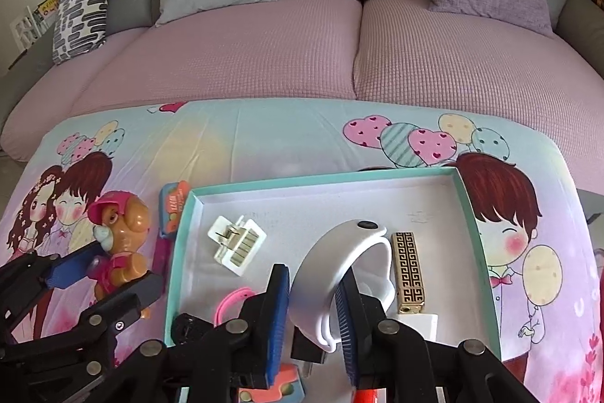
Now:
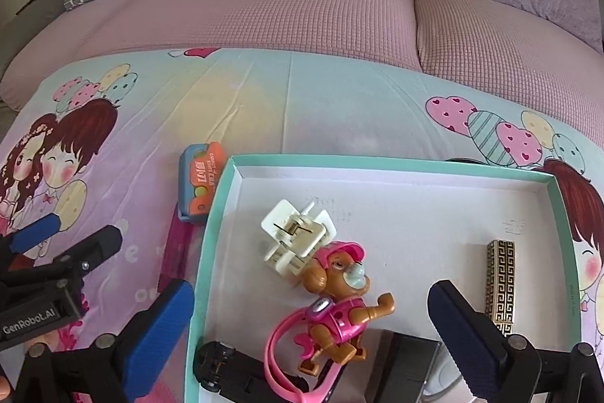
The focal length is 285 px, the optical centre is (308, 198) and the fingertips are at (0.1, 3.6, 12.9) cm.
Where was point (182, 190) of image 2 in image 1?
[161, 216]
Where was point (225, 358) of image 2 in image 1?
[191, 324]
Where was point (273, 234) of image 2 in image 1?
[216, 239]
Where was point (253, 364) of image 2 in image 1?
[207, 326]
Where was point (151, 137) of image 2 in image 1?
[139, 180]
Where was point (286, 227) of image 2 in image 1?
[224, 233]
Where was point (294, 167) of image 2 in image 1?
[238, 192]
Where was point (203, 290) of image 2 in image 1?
[176, 281]
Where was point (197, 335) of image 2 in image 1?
[173, 312]
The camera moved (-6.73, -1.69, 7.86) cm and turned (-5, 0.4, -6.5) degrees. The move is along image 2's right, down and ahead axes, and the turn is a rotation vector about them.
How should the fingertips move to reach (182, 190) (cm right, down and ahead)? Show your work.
In image 1: (161, 216)
Lens distortion: too large to triangulate
Depth by eye ≈ 21.0 cm
Right of the camera ≈ -10.0 cm
Down from the camera ≈ -0.6 cm
From the fingertips = (right, down, depth) − fingertips = (-10.0, -0.6, 21.0) − (0.1, 3.6, 12.9) = (-10.1, -4.2, 8.1) cm
Between the fingers? no
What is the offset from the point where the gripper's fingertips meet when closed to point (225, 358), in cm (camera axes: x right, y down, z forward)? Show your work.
In image 1: (191, 324)
Lens distortion: noticeable, but triangulation still works here
Corrected for the turn = (191, 324) rotated by (5, -0.4, 6.5) degrees = (181, 282)
Shift in y = 282 − 358 = -76 px
Pixels from centre = 282 − 198 = 84 px
Depth = (focal length × move down − pixels from centre × move ahead) / shift = (285 × (-1.69) − 84 × 7.86) / (-76) = (-481.65 − 660.24) / (-76) = -1141.89 / (-76) = 15.0 cm
Right of the camera ≈ -5.1 cm
Down from the camera ≈ 9.9 cm
From the fingertips = (right, down, depth) − fingertips = (-5.1, 9.9, 15.0) − (0.1, 3.6, 12.9) = (-5.2, 6.3, 2.1) cm
Between the fingers? no
